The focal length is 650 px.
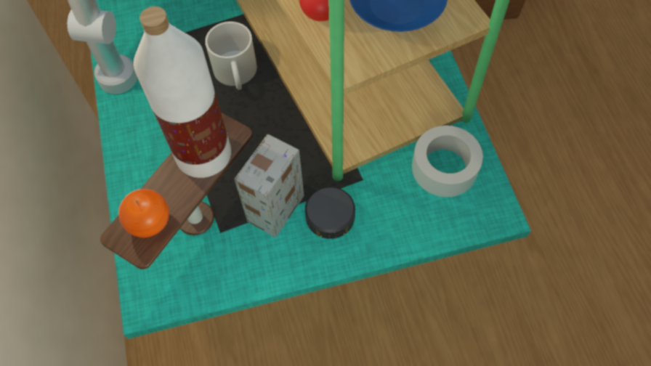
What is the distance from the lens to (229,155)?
1.011 m

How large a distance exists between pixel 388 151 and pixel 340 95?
0.880 feet

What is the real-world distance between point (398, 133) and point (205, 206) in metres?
0.365

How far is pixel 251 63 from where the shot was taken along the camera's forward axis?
1220mm

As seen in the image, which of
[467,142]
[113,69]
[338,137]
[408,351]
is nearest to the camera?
[338,137]

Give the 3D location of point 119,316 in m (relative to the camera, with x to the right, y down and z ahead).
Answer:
(-0.570, 0.369, 1.800)

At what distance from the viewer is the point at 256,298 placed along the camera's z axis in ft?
3.443

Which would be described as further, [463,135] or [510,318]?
[510,318]

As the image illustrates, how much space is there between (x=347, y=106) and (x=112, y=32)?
43.5 centimetres

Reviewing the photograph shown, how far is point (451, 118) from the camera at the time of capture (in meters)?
1.183

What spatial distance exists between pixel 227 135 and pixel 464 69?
1352 millimetres

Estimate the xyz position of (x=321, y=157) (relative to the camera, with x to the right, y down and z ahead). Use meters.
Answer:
(-0.007, -0.046, 1.168)

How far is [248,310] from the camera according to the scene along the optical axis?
1823mm

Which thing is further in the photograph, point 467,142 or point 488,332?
point 488,332

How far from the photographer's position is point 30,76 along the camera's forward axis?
1.522m

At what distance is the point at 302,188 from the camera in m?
1.103

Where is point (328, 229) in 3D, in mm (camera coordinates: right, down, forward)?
(5, 76, 1065)

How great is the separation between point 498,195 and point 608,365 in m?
0.890

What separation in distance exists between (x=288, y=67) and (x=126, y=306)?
52.5 centimetres

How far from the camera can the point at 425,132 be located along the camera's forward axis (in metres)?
1.132

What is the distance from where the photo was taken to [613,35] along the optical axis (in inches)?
88.58

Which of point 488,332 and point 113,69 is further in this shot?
point 488,332

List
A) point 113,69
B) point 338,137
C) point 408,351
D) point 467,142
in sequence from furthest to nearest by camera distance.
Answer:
1. point 408,351
2. point 113,69
3. point 467,142
4. point 338,137
